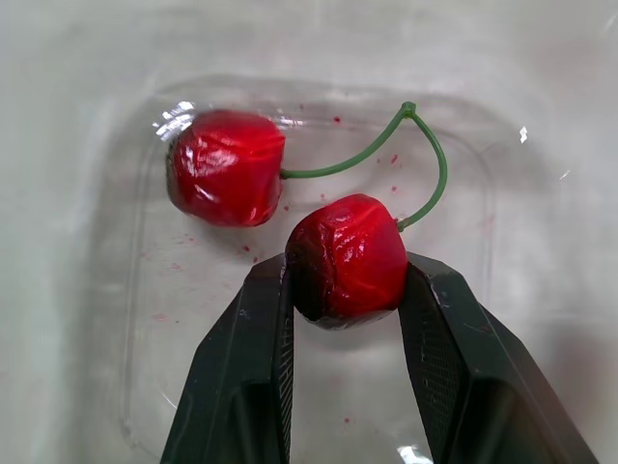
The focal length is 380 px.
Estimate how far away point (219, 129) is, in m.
0.090
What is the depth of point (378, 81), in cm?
10.9
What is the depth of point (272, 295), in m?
0.078
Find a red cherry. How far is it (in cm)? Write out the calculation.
Position in the image: (346, 258)
Opposite edges: (330, 204), (361, 322)
Size in the image = sqrt((361 - 330)^2 + (322 - 204)^2) = 122 px
Real size: about 2.7 cm
Distance = focal length * real size / size in the image = 380 * 2.7 / 122 = 8.4 cm
